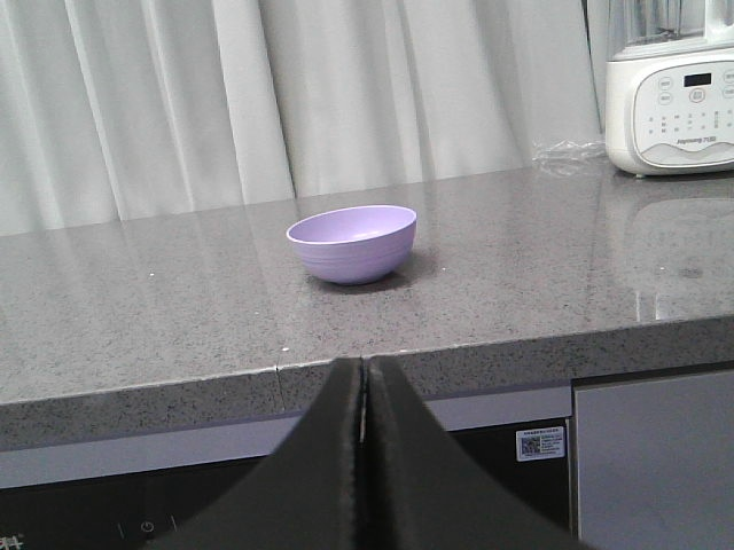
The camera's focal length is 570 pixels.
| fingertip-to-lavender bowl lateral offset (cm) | left: 0.5 |
